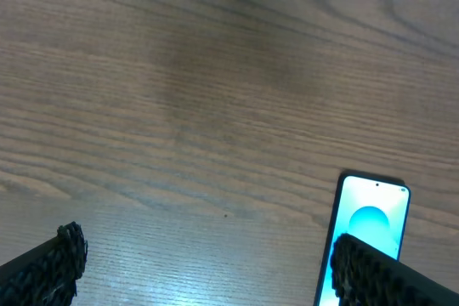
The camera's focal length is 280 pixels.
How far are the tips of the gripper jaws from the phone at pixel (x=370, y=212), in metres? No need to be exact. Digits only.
0.25
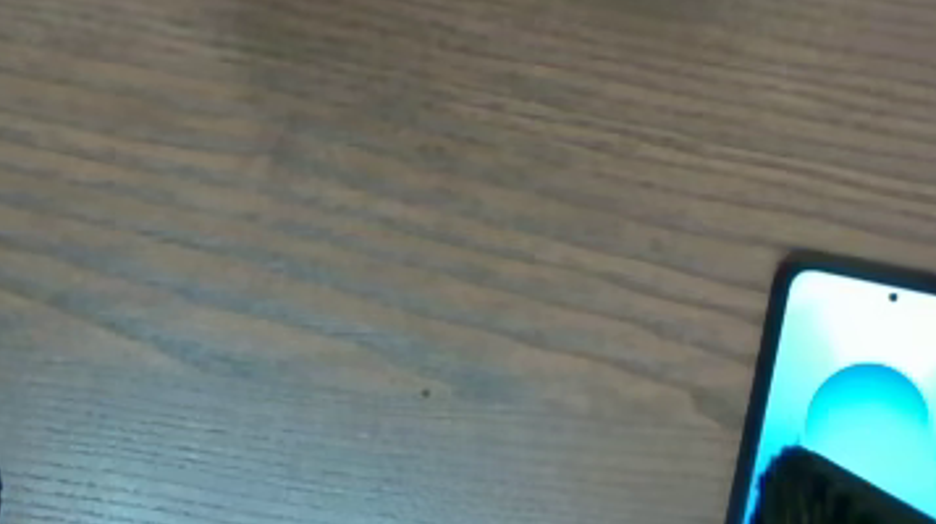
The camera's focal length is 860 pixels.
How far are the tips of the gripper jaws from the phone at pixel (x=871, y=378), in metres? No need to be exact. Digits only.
0.25
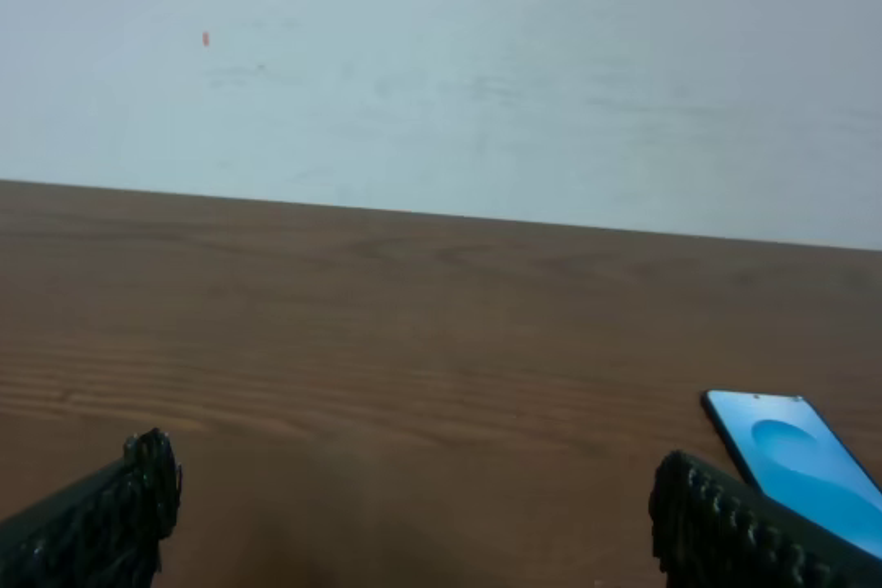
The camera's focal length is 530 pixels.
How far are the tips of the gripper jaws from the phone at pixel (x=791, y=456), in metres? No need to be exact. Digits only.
0.33
